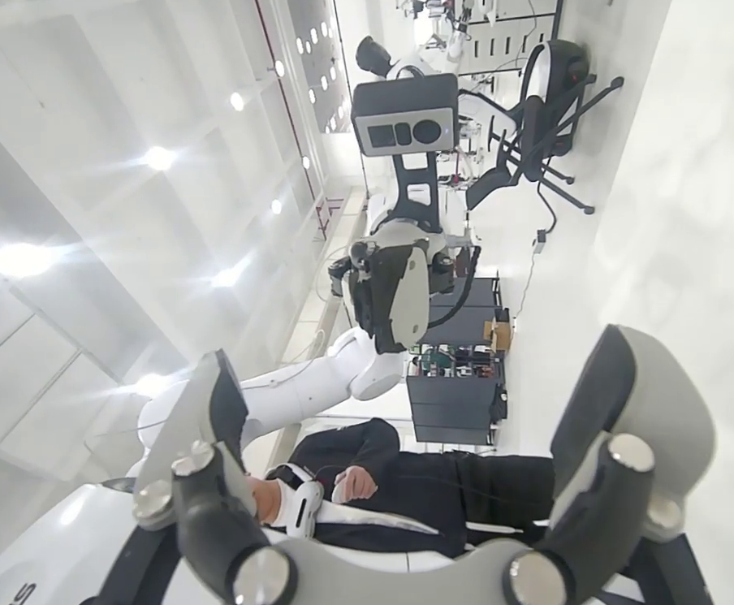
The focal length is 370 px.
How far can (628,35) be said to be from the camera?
1.705 metres

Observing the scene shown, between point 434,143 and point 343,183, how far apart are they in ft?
23.652

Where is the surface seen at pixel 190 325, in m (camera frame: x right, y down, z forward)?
(-2.077, 0.298, 4.561)

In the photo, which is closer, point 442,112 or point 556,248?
point 442,112

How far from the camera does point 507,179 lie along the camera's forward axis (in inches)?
89.61

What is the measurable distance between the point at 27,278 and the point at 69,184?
92.0cm

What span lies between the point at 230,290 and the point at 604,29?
456.9 cm

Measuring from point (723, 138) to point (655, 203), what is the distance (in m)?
0.079

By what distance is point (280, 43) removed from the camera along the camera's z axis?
5.746 metres

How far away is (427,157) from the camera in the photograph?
0.918 feet

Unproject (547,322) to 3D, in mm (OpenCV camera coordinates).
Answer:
(1491, 174, 2810)

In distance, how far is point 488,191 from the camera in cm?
237.4

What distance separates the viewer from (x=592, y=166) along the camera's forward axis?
2.051 metres

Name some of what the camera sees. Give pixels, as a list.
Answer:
- seated person (412, 485)

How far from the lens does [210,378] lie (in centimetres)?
10.4

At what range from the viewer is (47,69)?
11.749 feet

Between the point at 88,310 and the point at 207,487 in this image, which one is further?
the point at 88,310

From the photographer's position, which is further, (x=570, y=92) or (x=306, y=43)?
(x=306, y=43)
